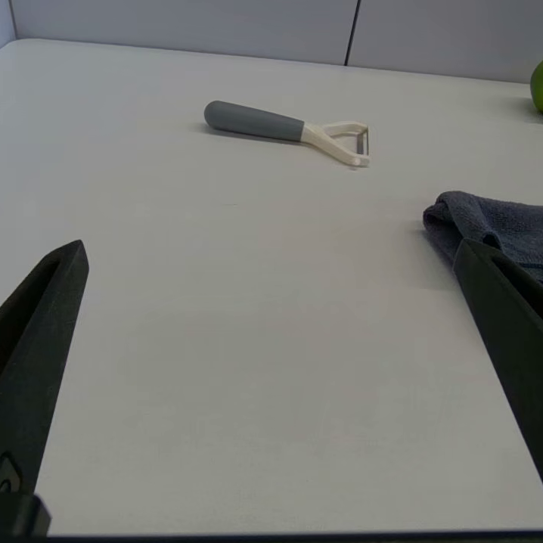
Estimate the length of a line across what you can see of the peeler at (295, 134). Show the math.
True size ≈ 14.2 cm
Opposite edges: (205, 120), (368, 146)
Size in the image = √((368 − 205)² + (146 − 120)²) = 165 px
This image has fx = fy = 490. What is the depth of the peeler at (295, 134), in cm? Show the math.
Distance = focal length × true size / size in the image = 490 × 14.2 / 165 = 42.2 cm
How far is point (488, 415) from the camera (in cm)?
21.9
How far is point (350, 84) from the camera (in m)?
0.542
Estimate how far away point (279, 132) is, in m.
0.411
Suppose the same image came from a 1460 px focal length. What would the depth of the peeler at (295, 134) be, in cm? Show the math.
Distance = focal length × true size / size in the image = 1460 × 14.2 / 165 = 125.6 cm
